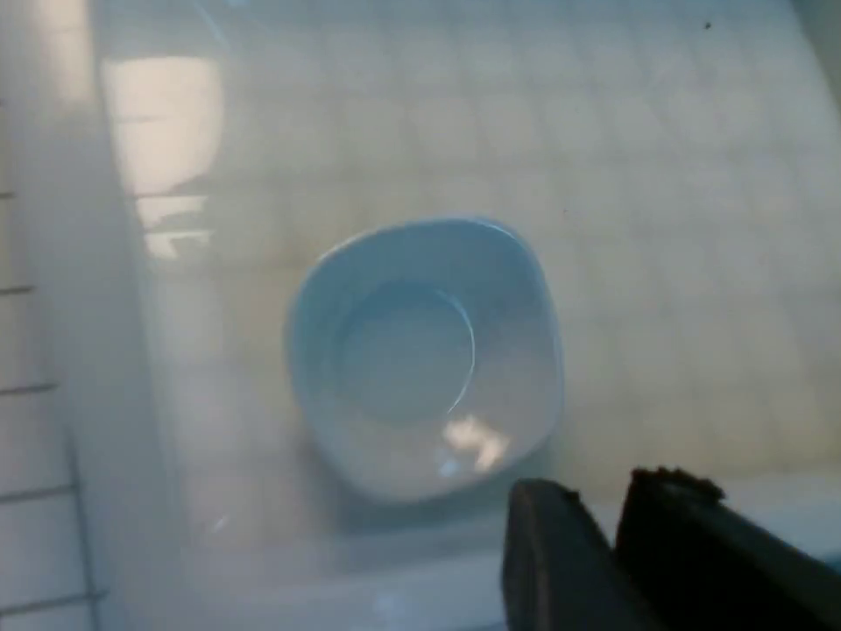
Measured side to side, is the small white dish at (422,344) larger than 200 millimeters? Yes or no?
no

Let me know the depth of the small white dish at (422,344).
368 millimeters

